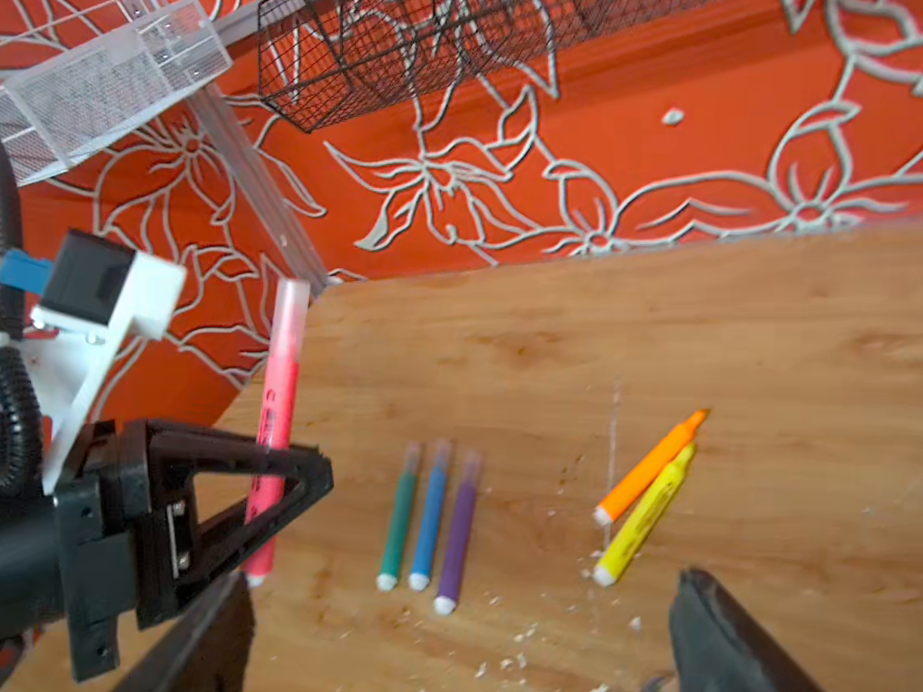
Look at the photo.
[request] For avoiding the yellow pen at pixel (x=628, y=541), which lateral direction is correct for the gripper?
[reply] left
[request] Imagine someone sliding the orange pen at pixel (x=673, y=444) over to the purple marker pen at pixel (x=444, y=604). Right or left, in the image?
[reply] left
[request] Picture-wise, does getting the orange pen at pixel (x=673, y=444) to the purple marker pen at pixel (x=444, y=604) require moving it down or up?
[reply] down
